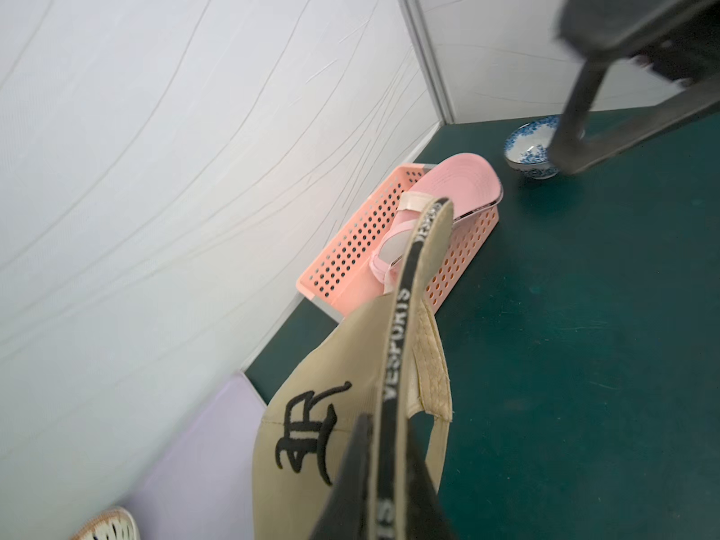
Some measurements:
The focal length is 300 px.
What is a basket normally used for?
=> It is used for holding or storing things.
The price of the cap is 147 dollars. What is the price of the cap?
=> 147 dollars
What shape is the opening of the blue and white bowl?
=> Round
Could you work out the distance between the spot at pixel [101, 169] and the spot at pixel [678, 199] (cm)? Just the number.
=> 72.7
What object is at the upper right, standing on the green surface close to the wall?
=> A blue and white bowl
Please report the distance between the lens and the pink basket at [344, 262]. (Unit: cm) Just the number.
=> 54.8
